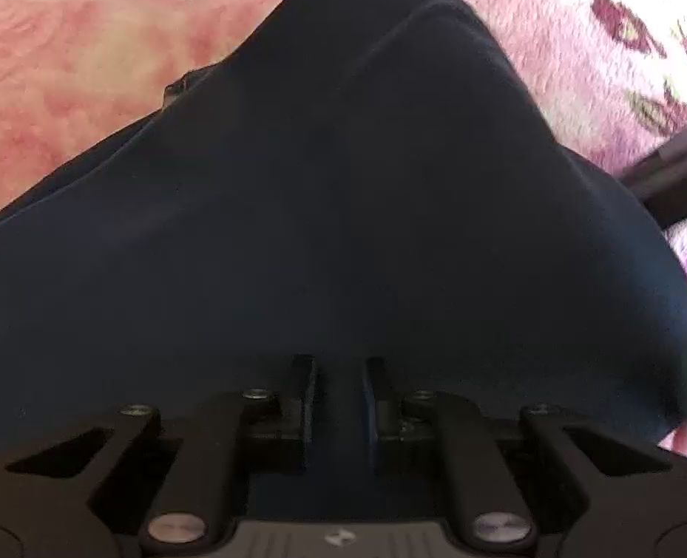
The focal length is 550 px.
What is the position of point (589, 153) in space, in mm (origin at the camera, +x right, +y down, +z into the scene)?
(116, -58, 235)

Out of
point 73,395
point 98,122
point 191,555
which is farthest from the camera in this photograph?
point 98,122

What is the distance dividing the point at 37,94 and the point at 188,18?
0.077 m

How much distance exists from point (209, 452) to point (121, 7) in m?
0.221

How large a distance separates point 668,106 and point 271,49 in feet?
0.727

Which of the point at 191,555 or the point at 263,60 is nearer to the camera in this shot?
the point at 191,555

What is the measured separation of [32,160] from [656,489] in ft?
0.752

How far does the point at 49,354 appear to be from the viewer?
0.149 meters

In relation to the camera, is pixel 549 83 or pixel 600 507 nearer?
pixel 600 507

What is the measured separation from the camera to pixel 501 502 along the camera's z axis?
0.222 feet

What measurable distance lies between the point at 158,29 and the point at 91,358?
0.152 m

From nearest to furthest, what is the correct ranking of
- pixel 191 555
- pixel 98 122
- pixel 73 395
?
pixel 191 555 < pixel 73 395 < pixel 98 122

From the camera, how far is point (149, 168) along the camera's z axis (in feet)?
0.547

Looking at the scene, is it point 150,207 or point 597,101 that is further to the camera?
point 597,101

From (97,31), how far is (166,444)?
204 millimetres

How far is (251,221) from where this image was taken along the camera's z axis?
0.161 metres

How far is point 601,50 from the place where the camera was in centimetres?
25.5

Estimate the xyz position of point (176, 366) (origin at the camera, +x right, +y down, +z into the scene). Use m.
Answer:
(-0.048, 0.026, 0.152)

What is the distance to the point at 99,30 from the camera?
0.701 feet

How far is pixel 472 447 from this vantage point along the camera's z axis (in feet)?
0.272

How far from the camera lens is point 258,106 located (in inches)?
6.55

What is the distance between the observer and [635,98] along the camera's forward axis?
250 millimetres

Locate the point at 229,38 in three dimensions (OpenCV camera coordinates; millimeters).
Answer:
(-51, -106, 223)
